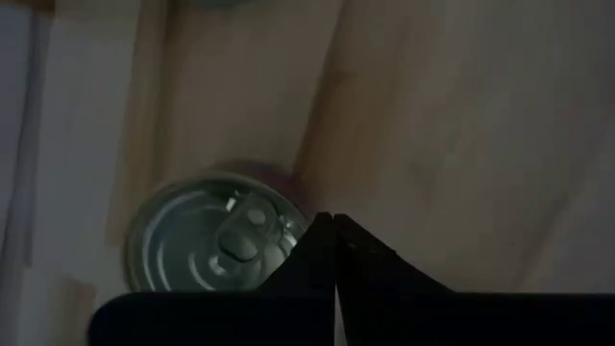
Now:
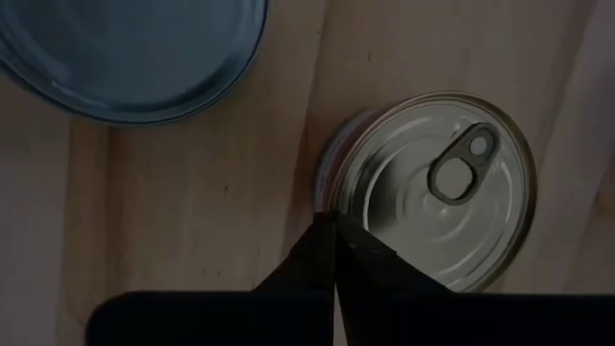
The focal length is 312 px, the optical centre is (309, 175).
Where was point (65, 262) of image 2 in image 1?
[125, 118]
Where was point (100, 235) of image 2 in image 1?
[151, 100]
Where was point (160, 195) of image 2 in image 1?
[201, 71]
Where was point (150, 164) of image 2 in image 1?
[196, 42]
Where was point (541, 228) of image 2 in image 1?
[603, 180]
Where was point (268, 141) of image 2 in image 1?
[299, 33]
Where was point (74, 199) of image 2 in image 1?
[136, 65]
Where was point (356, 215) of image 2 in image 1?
moved
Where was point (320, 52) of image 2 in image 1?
out of view
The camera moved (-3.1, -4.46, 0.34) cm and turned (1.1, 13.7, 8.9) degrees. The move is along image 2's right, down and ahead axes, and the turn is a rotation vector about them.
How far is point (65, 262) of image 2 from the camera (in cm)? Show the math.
Match in image 1: (125, 118)
Lens distortion: small
Corrected for the turn = (125, 118) rotated by (-1.1, -13.7, -8.9) degrees = (-2, 155)
Disparity in y = 155 - 262 = -107 px
Pixels from centre = 155 - 175 = -20 px
Depth = (focal length · move down - pixels from centre · move ahead) / disparity = (312 · (-4.46) - (-20) · 0.34) / (-107) = (-1391.52 - (-6.8)) / (-107) = -1384.72 / (-107) = 12.9 cm
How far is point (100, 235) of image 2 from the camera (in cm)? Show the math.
Match in image 1: (151, 100)
Lens distortion: small
Corrected for the turn = (151, 100) rotated by (-1.1, -13.7, -8.9) degrees = (31, 130)
Disparity in y = 130 - 235 = -105 px
Pixels from centre = 130 - 175 = -45 px
Depth = (focal length · move down - pixels from centre · move ahead) / disparity = (312 · (-4.46) - (-45) · 0.34) / (-105) = (-1391.52 - (-15.3)) / (-105) = -1376.22 / (-105) = 13.1 cm
